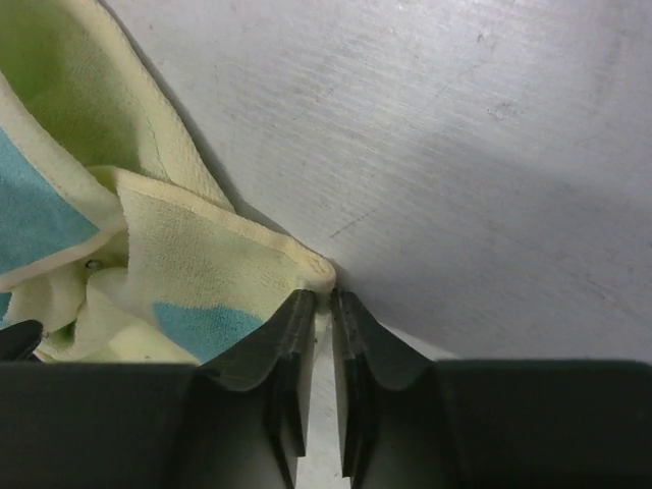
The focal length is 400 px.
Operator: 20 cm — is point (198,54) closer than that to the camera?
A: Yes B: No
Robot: A: Yes
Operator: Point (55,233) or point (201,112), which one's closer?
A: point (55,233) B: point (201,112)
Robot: B: point (201,112)
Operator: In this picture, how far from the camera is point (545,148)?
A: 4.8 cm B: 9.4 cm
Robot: B: 9.4 cm
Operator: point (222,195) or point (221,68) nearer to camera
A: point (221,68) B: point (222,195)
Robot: A: point (221,68)
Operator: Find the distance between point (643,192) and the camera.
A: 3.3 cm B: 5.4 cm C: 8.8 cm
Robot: C: 8.8 cm
